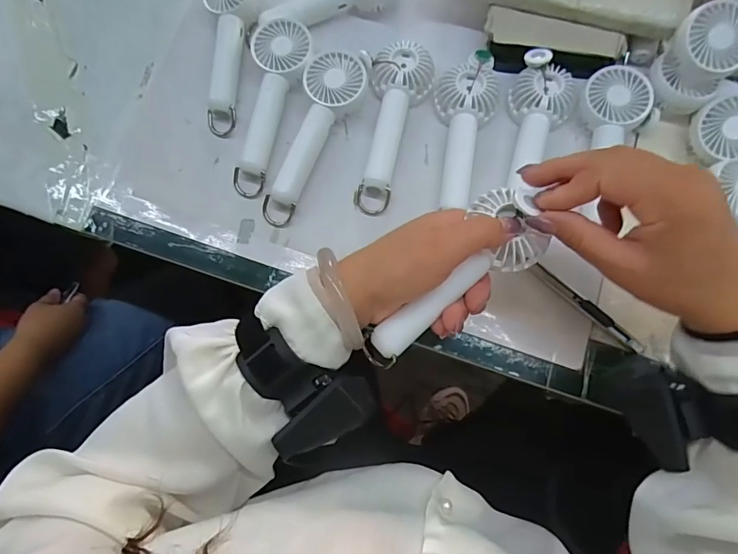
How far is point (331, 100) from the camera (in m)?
0.378
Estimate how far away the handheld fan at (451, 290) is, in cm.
29.2
